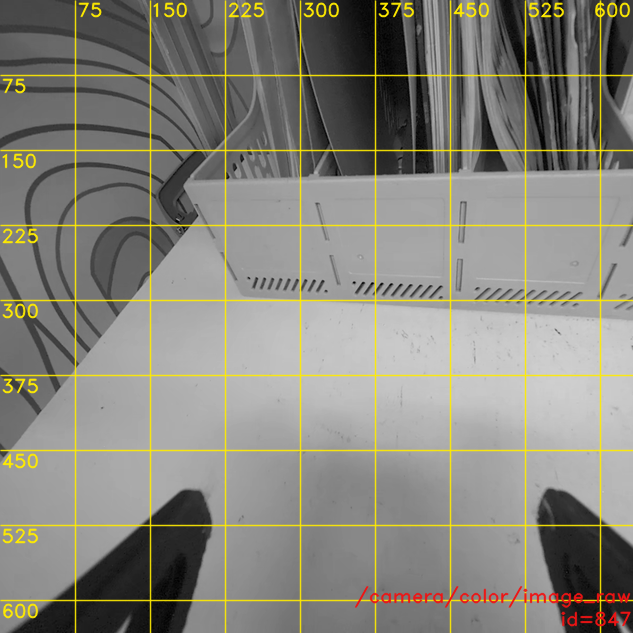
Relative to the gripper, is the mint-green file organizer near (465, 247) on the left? no
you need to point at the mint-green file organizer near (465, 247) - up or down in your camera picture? up
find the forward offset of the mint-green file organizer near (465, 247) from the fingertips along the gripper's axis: approx. 131 mm
